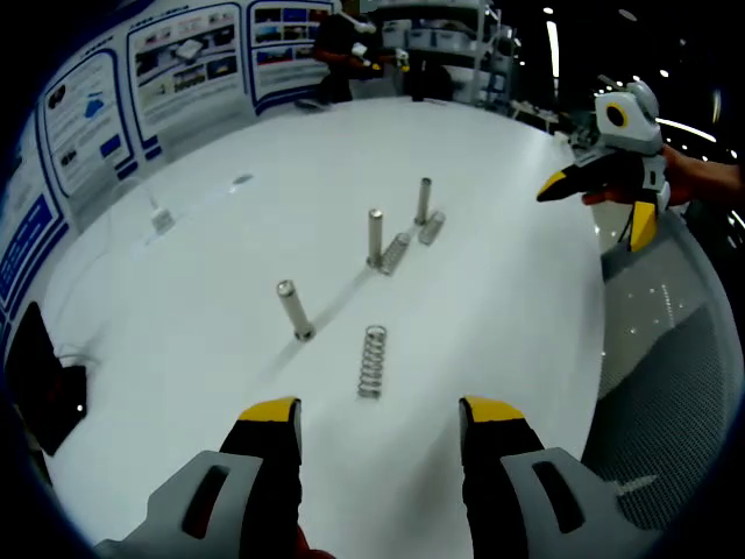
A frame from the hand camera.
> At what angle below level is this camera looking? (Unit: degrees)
48°
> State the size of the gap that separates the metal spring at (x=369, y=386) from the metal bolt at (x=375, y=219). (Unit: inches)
2.5 inches
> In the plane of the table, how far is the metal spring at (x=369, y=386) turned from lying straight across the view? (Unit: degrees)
83°
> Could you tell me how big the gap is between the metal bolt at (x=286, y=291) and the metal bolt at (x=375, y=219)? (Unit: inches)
3.2 inches
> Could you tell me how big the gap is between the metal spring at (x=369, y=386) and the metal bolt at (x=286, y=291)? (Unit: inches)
1.6 inches
